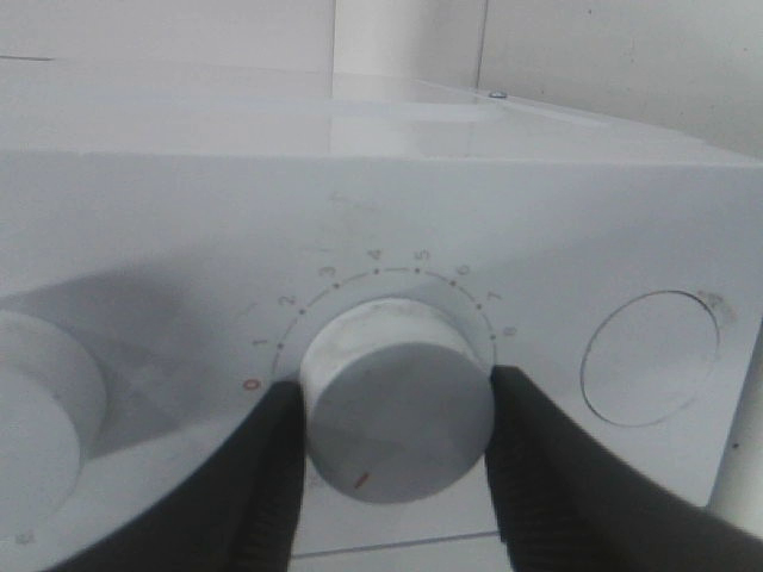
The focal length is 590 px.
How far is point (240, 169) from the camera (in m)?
0.105
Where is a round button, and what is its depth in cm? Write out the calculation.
Location: (650, 356)
Edges: (605, 420), (691, 295)
Size in the image = sqrt((691 - 605)**2 + (420 - 295)**2) = 152 px
Real size ~ 3.5 cm
Depth = focal length * real size / size in the image = 590 * 3.5 / 152 = 13.6 cm
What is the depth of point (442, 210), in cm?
11.6
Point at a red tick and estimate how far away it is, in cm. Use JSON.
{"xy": [365, 479], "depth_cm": 11.2}
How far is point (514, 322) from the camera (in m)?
0.128
